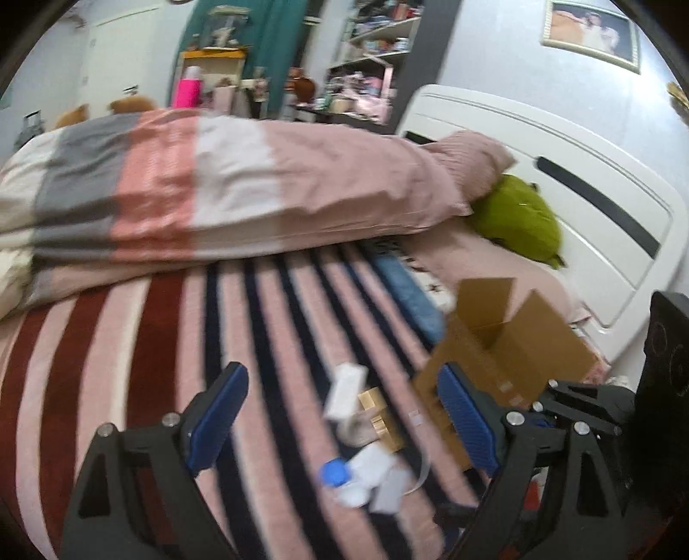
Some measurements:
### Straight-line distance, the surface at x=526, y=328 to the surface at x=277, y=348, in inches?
14.2

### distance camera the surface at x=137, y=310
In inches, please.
12.6

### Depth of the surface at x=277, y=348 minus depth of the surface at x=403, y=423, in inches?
1.9

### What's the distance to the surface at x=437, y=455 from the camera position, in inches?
10.7

